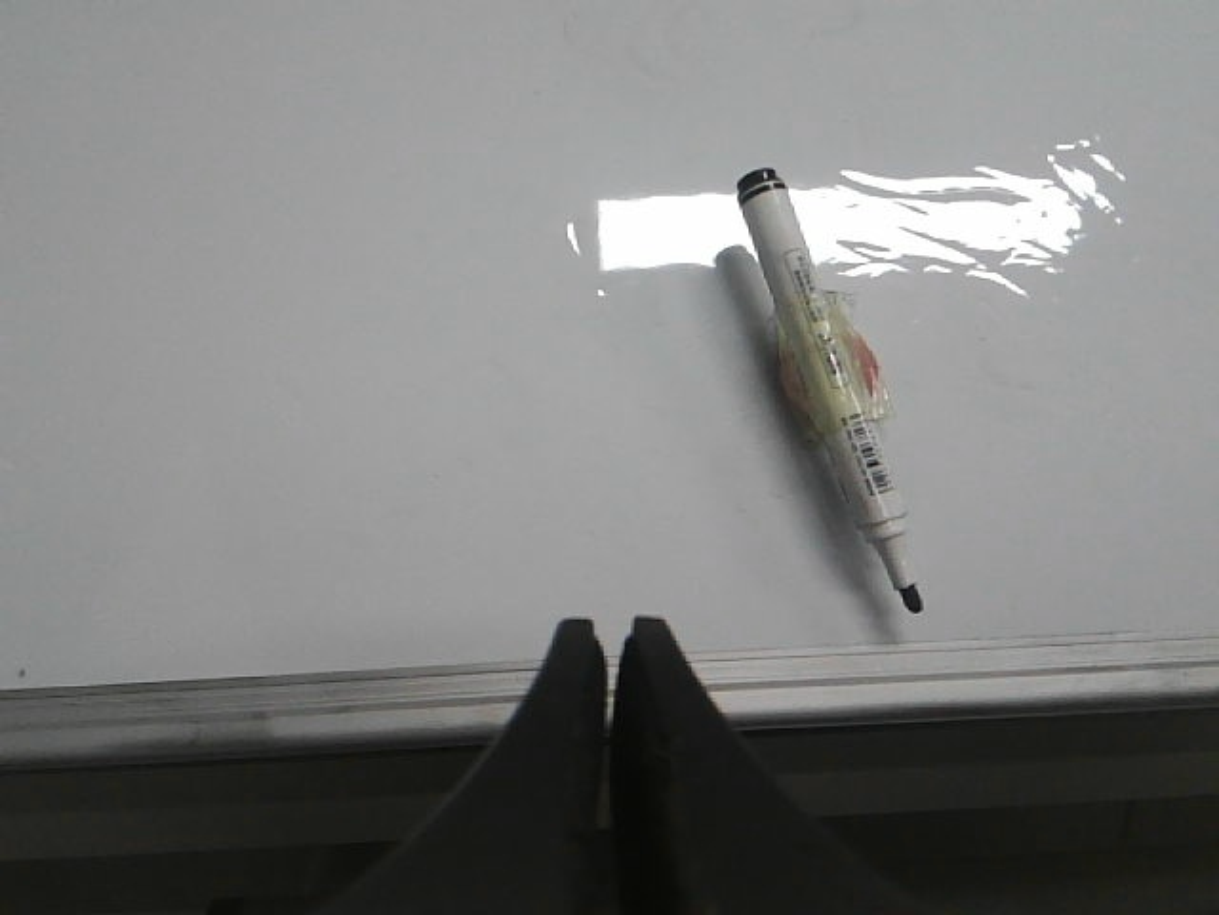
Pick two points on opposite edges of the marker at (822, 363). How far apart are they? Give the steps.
Real span ≈ 13.8 cm
Edges: (750, 172), (916, 613)
Span in pixels = √((916 − 750)² + (613 − 172)²) = 471 px
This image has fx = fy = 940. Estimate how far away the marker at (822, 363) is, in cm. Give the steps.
Depth = focal length × real span ÷ span in pixels = 940 × 13.8 ÷ 471 = 27.5 cm
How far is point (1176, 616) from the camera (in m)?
0.29
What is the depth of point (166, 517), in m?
0.28
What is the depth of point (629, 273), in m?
0.31
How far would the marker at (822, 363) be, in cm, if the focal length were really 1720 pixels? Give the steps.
Depth = focal length × real span ÷ span in pixels = 1720 × 13.8 ÷ 471 = 50.4 cm
